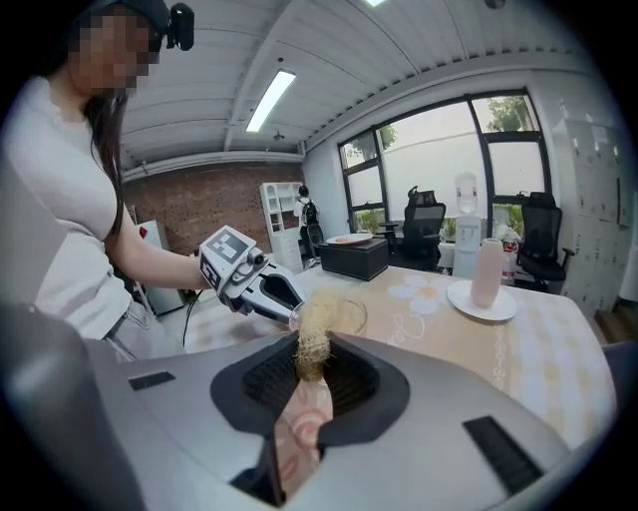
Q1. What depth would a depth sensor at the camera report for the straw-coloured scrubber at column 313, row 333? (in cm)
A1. 9

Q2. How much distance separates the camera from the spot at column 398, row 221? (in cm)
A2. 242

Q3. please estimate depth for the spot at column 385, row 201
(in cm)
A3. 248

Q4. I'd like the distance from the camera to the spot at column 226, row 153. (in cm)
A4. 224

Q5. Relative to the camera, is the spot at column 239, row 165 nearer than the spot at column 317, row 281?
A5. Nope

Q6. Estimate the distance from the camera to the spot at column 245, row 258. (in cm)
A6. 23

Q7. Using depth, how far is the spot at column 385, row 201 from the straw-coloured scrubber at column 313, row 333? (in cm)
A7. 292

